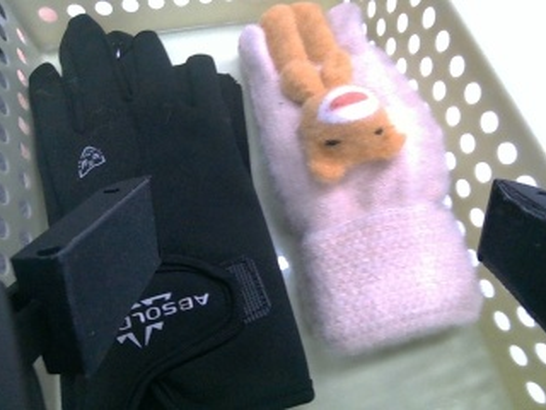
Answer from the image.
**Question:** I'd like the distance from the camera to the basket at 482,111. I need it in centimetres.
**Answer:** 14.7 centimetres

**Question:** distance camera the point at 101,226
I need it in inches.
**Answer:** 3.1 inches

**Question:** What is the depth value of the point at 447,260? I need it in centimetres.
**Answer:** 15.0 centimetres

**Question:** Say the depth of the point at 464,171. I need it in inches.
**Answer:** 6.4 inches

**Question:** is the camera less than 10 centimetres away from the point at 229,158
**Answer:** no

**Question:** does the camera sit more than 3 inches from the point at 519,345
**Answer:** yes

